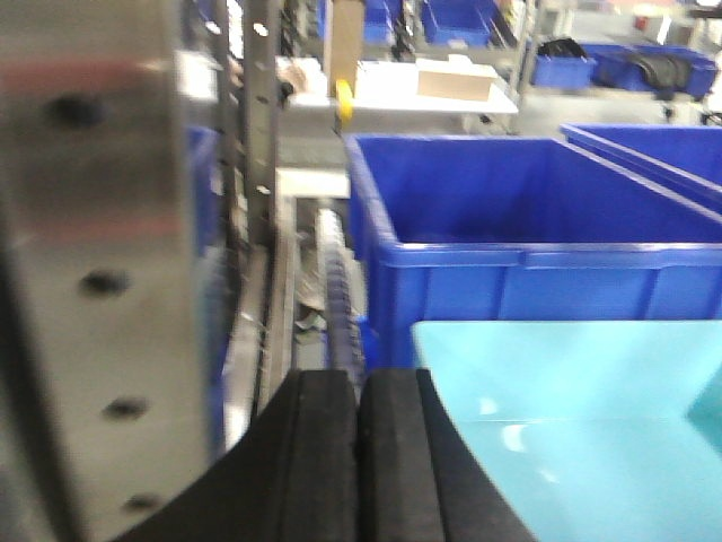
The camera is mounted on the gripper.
camera-to-point at (155, 357) distance ... 19.8 centimeters.
the point at (296, 471) range from camera ... 7.9 centimeters.
more remote of the point at (103, 349) and the point at (642, 482) ... The point at (642, 482).
